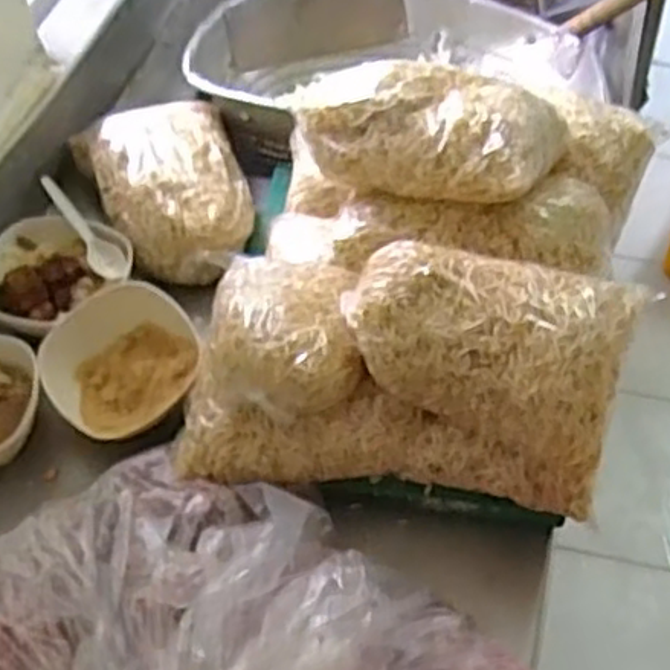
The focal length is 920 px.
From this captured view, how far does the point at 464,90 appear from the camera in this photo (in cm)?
76.3

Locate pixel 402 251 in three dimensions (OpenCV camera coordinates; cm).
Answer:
(5.2, -6.3, 71.0)

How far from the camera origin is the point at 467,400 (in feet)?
2.245

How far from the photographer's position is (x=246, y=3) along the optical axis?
49.22 inches

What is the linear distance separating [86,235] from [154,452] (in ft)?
0.885

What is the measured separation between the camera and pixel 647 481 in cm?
172.9

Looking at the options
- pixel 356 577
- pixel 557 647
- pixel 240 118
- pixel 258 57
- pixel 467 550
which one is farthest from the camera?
pixel 557 647

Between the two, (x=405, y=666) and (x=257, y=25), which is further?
(x=257, y=25)

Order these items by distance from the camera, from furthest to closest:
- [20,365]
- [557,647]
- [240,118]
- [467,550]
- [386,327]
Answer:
[557,647] > [240,118] > [20,365] > [467,550] > [386,327]

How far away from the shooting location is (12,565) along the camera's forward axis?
64.2cm

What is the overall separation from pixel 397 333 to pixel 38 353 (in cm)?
35.0

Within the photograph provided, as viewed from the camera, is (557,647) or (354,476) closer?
(354,476)

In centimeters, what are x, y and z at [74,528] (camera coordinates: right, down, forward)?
(-19.5, 14.6, 70.4)

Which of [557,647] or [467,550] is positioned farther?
[557,647]

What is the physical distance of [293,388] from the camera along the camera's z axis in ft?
2.292

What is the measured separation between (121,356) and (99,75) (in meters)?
0.371

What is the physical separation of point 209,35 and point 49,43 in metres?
0.219

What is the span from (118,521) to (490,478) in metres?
0.290

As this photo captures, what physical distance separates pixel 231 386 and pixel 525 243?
0.265 metres

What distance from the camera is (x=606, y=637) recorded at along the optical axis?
1654mm

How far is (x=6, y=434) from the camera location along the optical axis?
2.712 feet

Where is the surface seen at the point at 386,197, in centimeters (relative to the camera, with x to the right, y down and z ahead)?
(4.5, -11.5, 79.4)

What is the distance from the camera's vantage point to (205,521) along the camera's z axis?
0.701 m
